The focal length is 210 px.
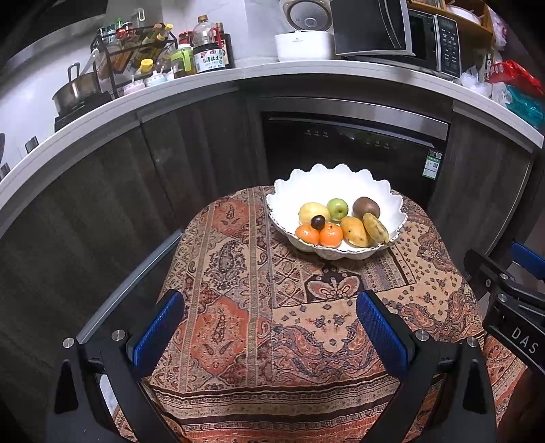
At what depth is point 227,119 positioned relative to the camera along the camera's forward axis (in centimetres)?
58.5

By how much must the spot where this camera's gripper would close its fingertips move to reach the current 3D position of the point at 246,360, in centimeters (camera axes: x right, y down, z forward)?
(-3.2, 14.5, 12.2)

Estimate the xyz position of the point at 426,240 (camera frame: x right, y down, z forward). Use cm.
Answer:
(34.2, 1.9, 36.6)

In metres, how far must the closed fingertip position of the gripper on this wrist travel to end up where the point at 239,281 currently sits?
0.241

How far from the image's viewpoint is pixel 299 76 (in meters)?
0.484

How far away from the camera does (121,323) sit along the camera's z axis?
1.435 ft

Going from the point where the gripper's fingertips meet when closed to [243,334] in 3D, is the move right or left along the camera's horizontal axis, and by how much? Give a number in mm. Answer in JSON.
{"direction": "left", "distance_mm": 38}

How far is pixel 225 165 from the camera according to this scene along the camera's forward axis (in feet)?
2.145

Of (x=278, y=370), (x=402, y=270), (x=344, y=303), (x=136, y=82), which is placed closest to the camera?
(x=278, y=370)

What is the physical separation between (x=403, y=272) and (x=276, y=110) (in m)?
0.590

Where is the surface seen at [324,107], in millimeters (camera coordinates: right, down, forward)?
(159, -359, 519)

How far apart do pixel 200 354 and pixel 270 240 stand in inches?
10.14

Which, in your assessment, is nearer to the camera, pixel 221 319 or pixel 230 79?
pixel 221 319

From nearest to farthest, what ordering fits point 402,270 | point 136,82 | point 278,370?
point 278,370 < point 402,270 < point 136,82

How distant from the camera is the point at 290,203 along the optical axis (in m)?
0.461

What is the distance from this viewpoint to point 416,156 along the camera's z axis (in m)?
0.458

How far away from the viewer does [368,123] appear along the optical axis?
0.485 meters

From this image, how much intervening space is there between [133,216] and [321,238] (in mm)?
424

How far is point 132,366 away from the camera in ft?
0.173

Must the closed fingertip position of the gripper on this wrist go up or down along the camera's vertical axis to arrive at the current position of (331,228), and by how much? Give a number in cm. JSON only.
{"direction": "up", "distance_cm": 4.0}

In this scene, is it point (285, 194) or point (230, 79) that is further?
point (230, 79)

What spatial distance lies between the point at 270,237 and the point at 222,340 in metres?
0.229

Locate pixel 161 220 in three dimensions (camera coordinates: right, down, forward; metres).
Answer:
(-0.287, -0.028, 0.504)

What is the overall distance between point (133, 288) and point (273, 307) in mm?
399

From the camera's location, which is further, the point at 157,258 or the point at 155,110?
the point at 157,258

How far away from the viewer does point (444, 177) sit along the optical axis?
43.6cm

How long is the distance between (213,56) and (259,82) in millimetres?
188
